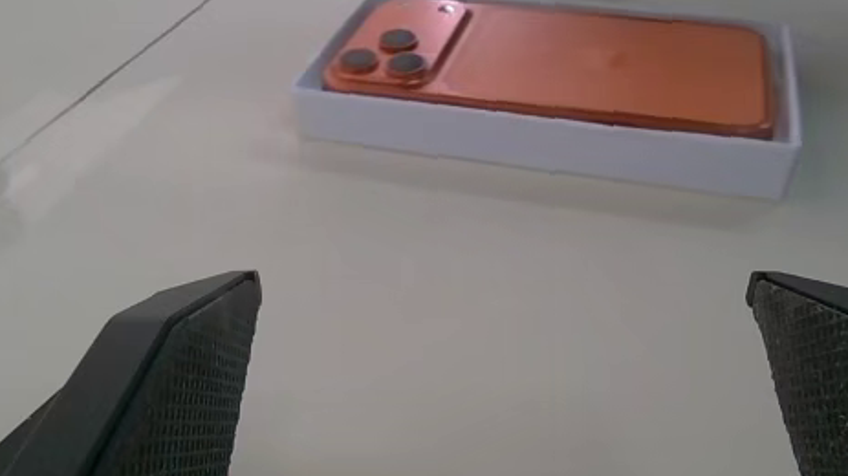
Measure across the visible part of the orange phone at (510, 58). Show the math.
Actual span ≈ 15.9 cm
Edges: (346, 42), (770, 84)
Span in pixels = √((770 − 346)² + (84 − 42)²) = 426 px
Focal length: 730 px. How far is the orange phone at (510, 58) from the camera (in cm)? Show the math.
Depth = focal length × actual span / span in pixels = 730 × 15.9 / 426 = 27.2 cm
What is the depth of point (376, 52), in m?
0.283
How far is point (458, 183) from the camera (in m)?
0.261
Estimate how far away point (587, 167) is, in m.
0.256
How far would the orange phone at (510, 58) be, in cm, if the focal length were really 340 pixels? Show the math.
Depth = focal length × actual span / span in pixels = 340 × 15.9 / 426 = 12.7 cm
